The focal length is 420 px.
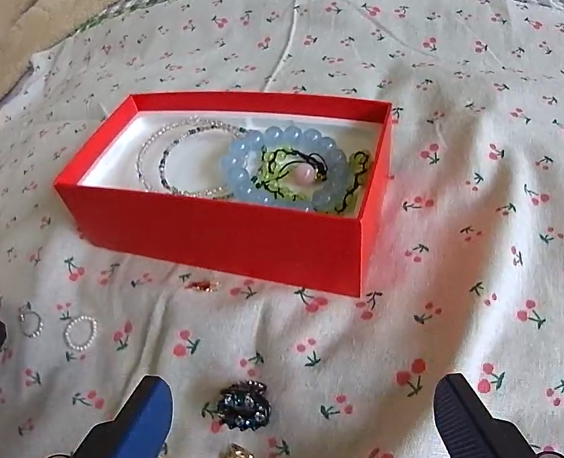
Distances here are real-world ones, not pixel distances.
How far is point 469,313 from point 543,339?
4.3cm

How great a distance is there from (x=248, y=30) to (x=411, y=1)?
164mm

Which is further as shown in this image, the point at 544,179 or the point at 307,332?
the point at 544,179

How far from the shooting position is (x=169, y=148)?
0.235 meters

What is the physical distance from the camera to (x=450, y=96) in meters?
0.272

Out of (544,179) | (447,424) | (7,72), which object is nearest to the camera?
(447,424)

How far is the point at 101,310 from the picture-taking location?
0.736ft

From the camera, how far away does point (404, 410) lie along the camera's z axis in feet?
0.499

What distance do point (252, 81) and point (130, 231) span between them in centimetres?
18.1

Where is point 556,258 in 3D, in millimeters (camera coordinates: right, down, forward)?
(147, 12, 189)

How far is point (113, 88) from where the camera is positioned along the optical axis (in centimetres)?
37.0

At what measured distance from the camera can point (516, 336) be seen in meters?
0.167

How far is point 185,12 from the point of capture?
413 millimetres

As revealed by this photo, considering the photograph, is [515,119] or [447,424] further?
[515,119]

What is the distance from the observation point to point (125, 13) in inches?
18.10

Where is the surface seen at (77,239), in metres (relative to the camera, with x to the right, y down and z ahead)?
(-0.139, 0.005, 0.259)

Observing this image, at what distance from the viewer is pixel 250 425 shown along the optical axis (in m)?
0.166

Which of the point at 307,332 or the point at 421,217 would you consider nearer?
the point at 307,332

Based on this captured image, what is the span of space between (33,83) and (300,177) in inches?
19.28

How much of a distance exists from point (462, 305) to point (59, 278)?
0.236m

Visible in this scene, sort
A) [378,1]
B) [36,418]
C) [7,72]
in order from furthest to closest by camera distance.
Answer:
1. [7,72]
2. [378,1]
3. [36,418]

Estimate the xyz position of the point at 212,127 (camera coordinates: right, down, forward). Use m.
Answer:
(-0.042, -0.062, 0.245)

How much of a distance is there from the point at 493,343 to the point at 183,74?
0.340 meters
